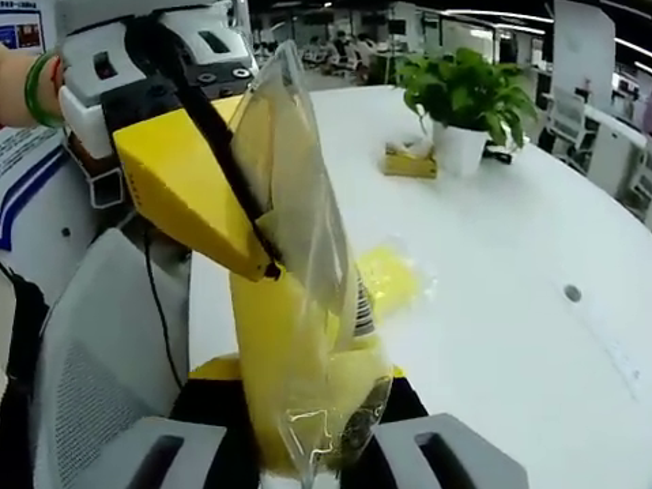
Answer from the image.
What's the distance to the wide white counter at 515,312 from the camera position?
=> About 36.1 cm
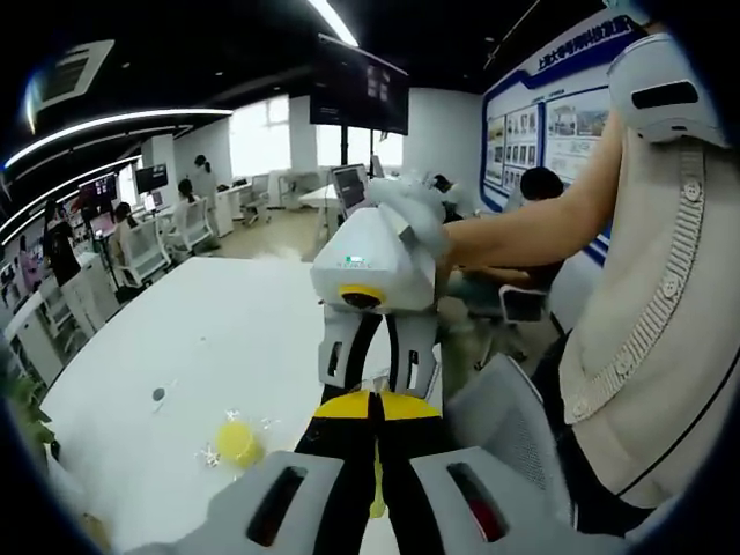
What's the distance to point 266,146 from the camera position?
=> About 447.6 cm
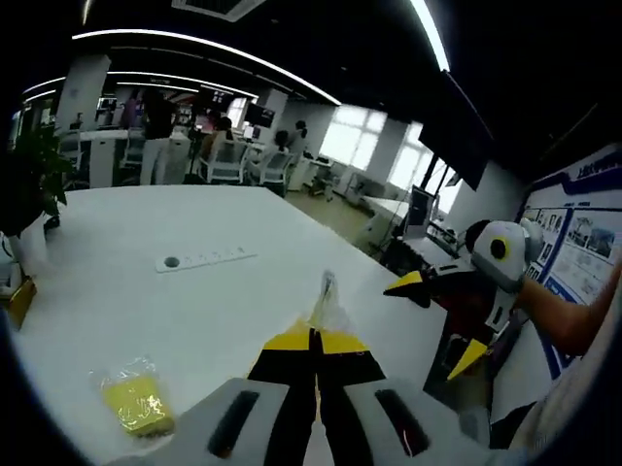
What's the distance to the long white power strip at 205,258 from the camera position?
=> About 48.9 cm
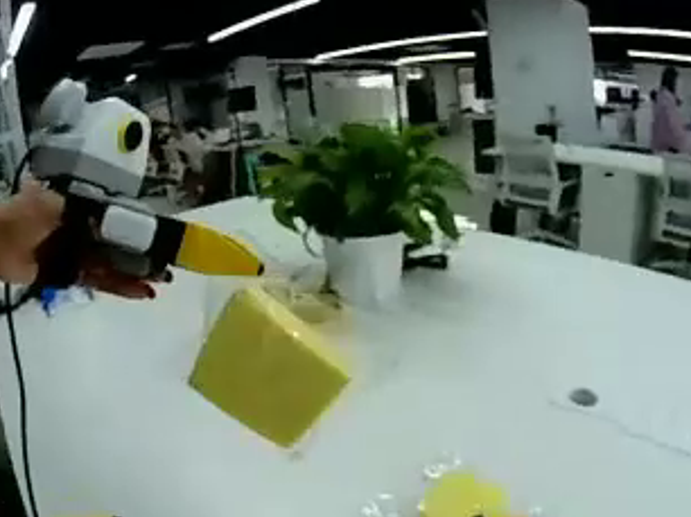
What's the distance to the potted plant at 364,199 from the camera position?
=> About 73.9 cm
